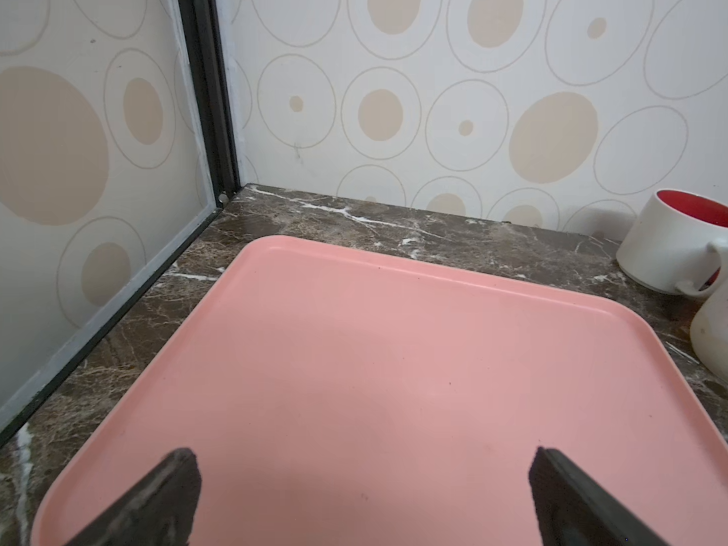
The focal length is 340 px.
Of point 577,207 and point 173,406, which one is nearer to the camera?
point 173,406

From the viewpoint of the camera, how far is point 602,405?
0.242 meters

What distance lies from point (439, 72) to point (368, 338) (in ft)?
1.049

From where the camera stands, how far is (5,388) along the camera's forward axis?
246 mm

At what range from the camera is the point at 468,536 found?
173 millimetres

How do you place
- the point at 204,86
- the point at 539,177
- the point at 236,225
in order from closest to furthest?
the point at 236,225
the point at 204,86
the point at 539,177

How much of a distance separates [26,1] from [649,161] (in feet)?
2.071

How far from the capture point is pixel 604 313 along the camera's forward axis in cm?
31.9

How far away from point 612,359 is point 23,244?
1.527ft

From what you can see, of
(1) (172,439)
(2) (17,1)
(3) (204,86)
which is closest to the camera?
(1) (172,439)

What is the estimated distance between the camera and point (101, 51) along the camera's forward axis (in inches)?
11.45

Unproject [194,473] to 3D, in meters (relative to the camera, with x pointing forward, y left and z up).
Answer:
(0.092, 0.047, -0.052)

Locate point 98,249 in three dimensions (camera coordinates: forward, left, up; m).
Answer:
(0.311, 0.246, 0.020)

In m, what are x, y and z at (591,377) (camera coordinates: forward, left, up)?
(0.260, -0.178, -0.077)

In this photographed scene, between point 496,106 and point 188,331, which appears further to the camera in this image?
point 496,106

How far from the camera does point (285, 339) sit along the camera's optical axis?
0.858ft

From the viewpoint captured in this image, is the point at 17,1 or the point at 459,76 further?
the point at 459,76

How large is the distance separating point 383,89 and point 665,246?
0.350 m

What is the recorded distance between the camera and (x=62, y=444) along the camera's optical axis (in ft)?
0.630

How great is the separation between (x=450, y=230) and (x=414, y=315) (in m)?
0.163

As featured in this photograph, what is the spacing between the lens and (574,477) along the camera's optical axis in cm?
7.8

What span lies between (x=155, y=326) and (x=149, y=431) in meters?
0.089

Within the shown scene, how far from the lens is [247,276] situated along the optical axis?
312 mm
